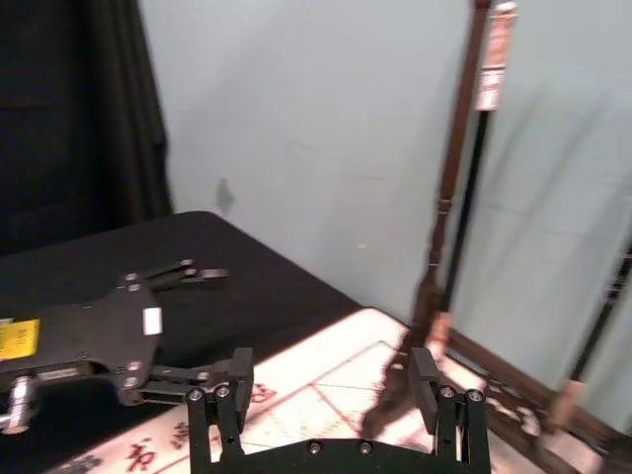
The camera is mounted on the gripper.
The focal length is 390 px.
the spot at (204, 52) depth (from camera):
63.9 cm
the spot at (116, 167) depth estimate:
75.4 cm
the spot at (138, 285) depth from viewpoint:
25.8 cm
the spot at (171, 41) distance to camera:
73.0 cm
